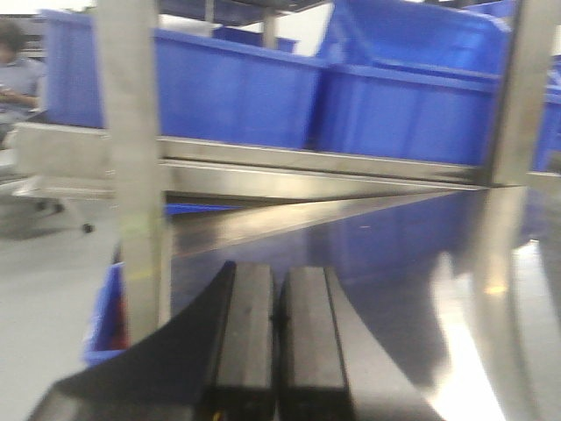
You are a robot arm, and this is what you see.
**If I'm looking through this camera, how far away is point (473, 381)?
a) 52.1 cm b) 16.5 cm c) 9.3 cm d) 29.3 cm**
d

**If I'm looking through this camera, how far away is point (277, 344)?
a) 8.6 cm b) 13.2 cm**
a

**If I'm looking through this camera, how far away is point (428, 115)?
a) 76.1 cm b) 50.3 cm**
a

